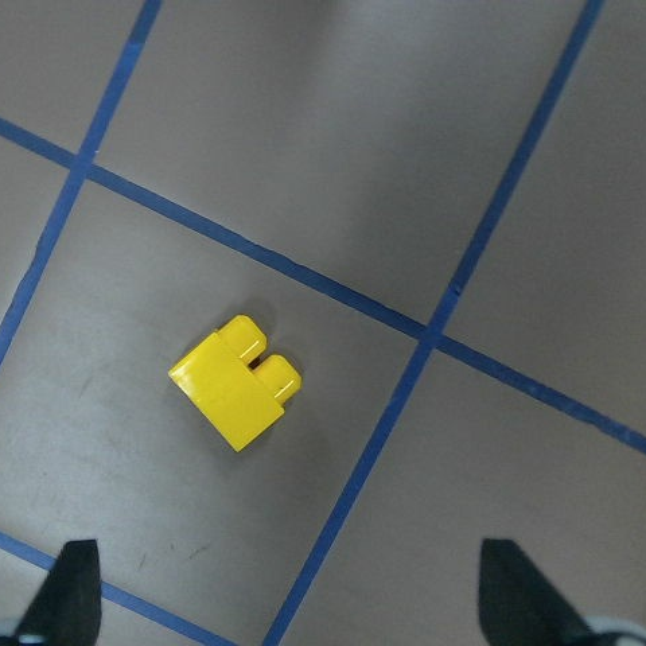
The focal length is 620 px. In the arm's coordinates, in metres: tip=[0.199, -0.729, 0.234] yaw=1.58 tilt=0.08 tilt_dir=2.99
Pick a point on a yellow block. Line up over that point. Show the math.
Yellow block: at (240, 397)
Spot straight below the gripper: (265, 412)
Gap right in the picture: about -0.014 m
Gap up in the picture: about 0.010 m
Picture right, in the arm's axes = (cos(yaw), sin(yaw)) = (cos(1.58), sin(1.58)) = (-0.009, 1.000)
Picture up, in the arm's axes = (-sin(yaw), cos(yaw)) = (-1.000, -0.009)
Move = gap right * picture right + gap up * picture up = -0.014 * (-0.009, 1.000) + 0.010 * (-1.000, -0.009) = (-0.010, -0.014) m
New position = tip + move = (0.199, -0.729) + (-0.010, -0.014) = (0.189, -0.743) m
Distance to move = sqrt((-0.010)^2 + (-0.014)^2) = 0.017 m
Lined up already (within 0.02 m)? 0.017 < 0.02, so yes
